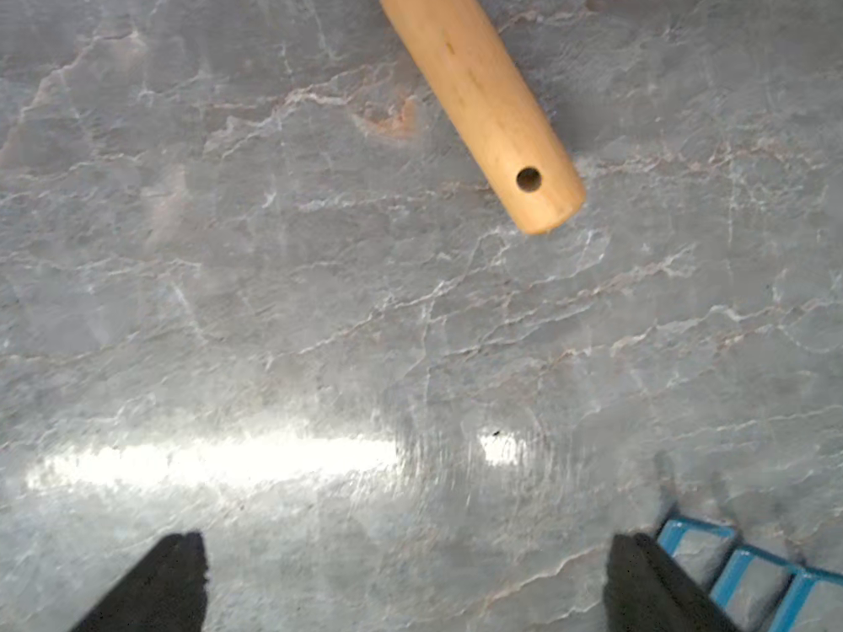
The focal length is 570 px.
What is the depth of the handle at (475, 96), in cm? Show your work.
Actual size ≈ 2.2 cm
Edges: (447, 114), (518, 71)
Size in the image = √((518 − 447)² + (114 − 71)²) = 83 px
Depth = focal length × actual size ÷ size in the image = 570 × 2.2 ÷ 83 = 15.1 cm
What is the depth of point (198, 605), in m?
0.10
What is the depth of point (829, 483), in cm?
22.1
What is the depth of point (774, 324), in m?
0.20
